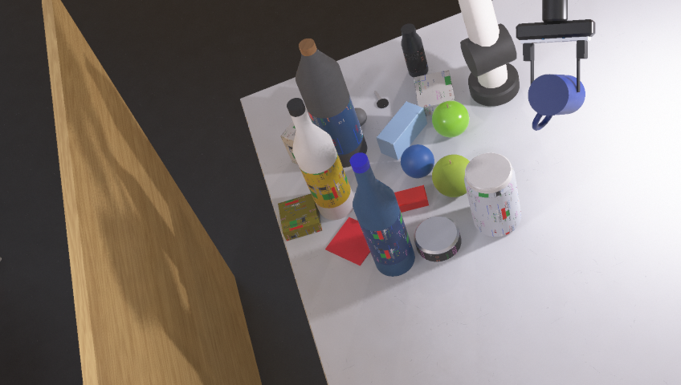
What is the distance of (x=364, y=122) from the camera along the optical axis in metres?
1.94

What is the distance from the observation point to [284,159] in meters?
1.96

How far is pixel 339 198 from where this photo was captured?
1.78 metres

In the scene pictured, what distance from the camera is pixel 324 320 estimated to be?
1694 mm

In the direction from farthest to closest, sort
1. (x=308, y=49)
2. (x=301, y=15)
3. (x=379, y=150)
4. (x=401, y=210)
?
(x=301, y=15) → (x=379, y=150) → (x=401, y=210) → (x=308, y=49)

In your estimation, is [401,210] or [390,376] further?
[401,210]

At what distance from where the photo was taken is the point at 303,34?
313.5 cm

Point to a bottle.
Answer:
[320,164]

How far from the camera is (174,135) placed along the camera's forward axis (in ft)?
9.82

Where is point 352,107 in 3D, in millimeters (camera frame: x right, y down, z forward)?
(23, -166, 1813)

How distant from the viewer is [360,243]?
1.77 metres

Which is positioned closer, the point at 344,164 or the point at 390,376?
the point at 390,376

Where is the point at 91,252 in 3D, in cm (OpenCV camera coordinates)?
(-37.1, 8.9, 137.8)

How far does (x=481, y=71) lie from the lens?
1.83 metres

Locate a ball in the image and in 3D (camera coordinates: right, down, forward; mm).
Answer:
[417, 161], at (148, -60, 1789)

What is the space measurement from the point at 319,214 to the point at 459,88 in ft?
1.35

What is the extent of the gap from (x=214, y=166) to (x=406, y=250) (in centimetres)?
131.2

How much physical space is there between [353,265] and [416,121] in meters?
0.34

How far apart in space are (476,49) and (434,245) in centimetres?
40.6
